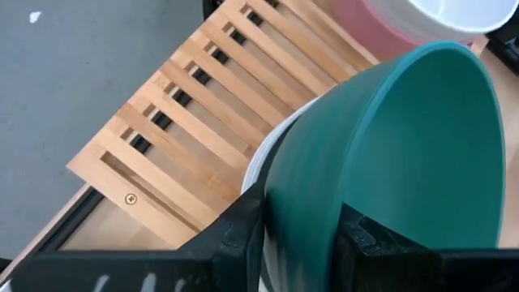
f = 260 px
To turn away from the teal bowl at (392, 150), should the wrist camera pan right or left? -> Left.
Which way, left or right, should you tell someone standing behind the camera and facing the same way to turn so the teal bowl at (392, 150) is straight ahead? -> Right.
